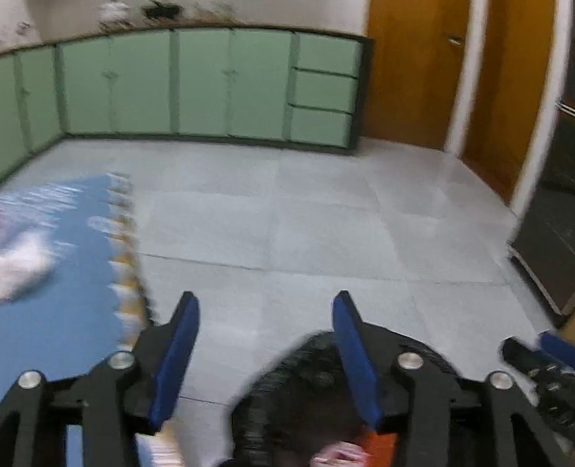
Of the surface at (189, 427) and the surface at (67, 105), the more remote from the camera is the surface at (67, 105).
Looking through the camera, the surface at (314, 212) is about 4.7 ft away.
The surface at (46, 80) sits 5.2 ft from the camera.
